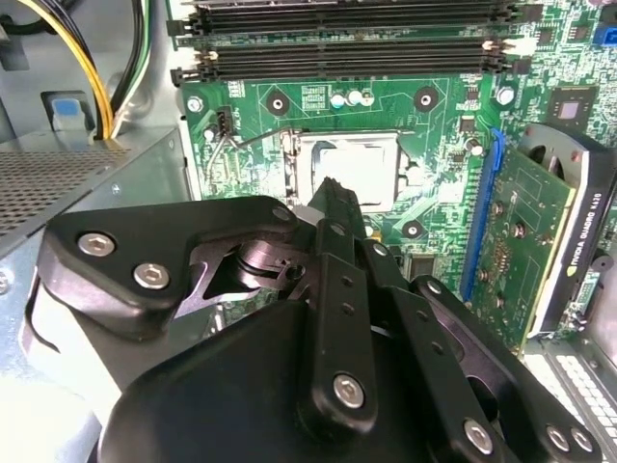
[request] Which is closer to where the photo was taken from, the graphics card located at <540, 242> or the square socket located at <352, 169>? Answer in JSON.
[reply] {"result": "graphics card"}
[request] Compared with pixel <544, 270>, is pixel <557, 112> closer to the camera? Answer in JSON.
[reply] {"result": false}
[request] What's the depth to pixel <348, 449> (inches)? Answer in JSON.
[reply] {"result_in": 2.4}
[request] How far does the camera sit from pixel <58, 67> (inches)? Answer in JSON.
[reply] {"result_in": 8.0}
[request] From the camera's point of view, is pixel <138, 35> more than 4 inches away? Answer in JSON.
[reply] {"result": true}
